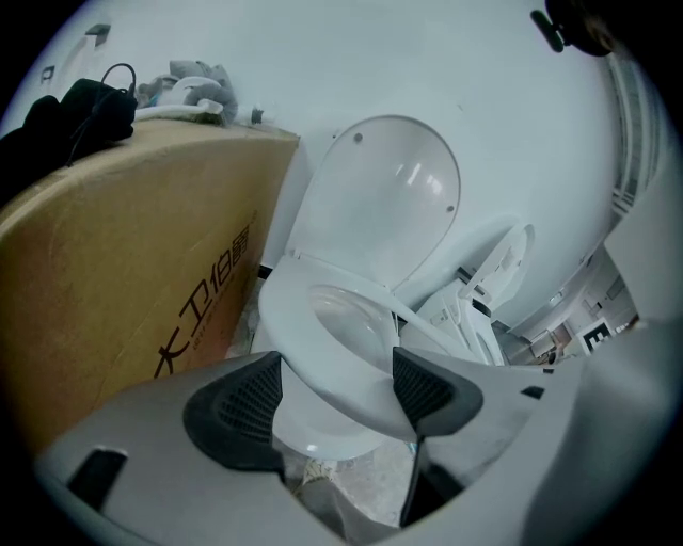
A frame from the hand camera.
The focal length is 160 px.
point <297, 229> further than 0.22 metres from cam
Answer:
Yes.
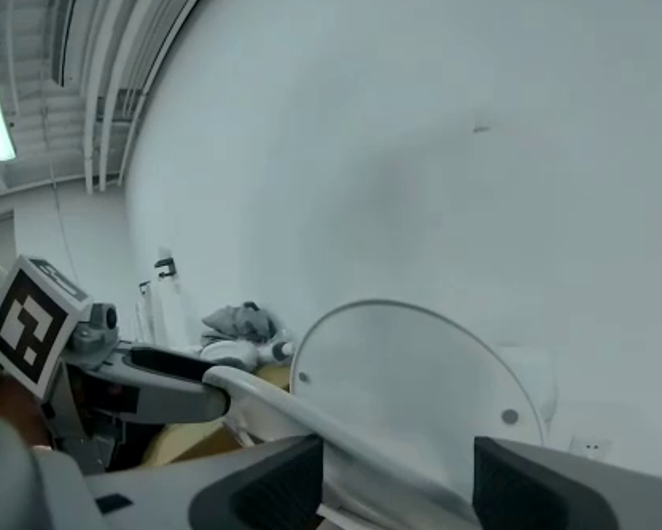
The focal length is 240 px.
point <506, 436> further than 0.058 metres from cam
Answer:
Yes.
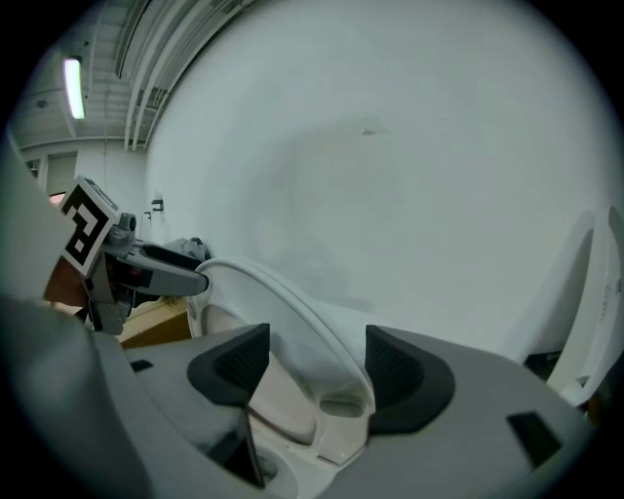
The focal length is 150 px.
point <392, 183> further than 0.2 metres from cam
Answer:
Yes.
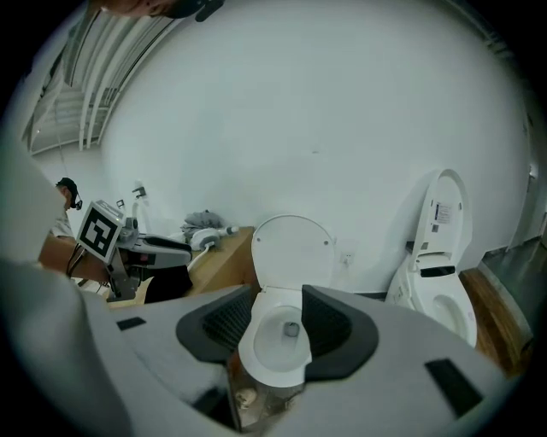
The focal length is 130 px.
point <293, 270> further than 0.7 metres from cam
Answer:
No.
